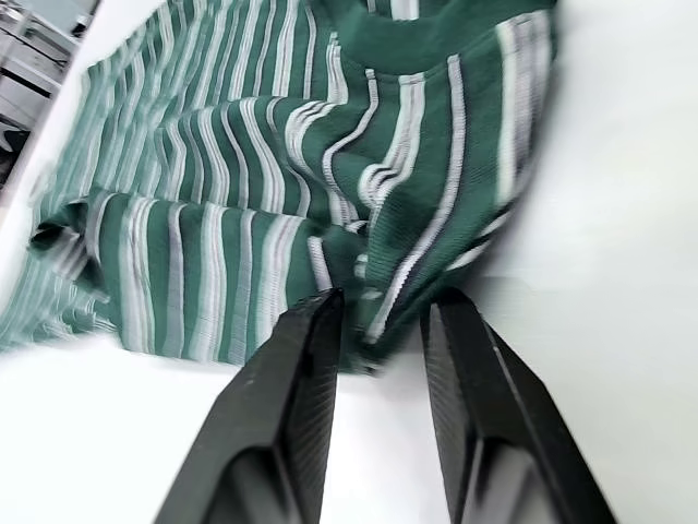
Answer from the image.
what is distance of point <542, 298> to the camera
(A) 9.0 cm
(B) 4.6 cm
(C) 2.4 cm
A
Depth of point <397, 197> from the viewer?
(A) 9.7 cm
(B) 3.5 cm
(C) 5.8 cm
A
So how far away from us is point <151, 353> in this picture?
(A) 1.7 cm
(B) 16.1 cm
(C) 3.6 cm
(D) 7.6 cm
B
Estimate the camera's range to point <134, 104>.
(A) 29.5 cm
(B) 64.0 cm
A
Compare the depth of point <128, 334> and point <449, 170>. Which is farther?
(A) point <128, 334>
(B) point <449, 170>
A
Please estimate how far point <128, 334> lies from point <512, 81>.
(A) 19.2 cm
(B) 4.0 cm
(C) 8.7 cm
A
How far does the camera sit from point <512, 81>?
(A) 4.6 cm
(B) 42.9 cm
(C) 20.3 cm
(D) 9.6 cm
D
